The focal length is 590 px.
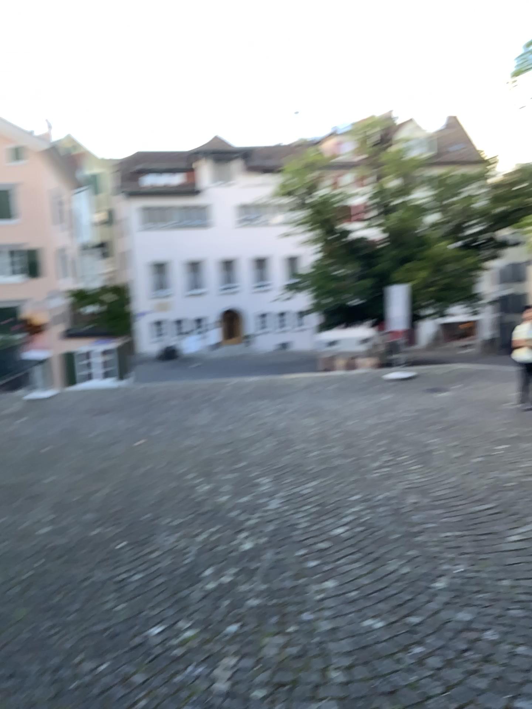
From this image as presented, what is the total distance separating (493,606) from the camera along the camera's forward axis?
2.67m

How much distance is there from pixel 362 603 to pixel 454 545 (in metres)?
0.92

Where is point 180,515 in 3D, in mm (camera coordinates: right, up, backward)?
(-620, -1234, -4348)

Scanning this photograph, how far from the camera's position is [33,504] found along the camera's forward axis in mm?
4898

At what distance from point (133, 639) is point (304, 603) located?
80 cm

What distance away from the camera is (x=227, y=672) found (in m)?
2.27

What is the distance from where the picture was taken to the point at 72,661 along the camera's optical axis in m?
2.45

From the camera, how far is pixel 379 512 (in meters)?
4.13

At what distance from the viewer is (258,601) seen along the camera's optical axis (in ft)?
9.39

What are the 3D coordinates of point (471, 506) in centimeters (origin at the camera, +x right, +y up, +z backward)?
(143, -111, -412)

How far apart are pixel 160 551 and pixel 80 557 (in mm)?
496

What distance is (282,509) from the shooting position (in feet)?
14.3

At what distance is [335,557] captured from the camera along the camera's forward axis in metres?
3.37

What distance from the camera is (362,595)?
286 cm

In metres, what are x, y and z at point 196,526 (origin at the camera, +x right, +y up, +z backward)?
(-0.47, -1.23, -4.08)
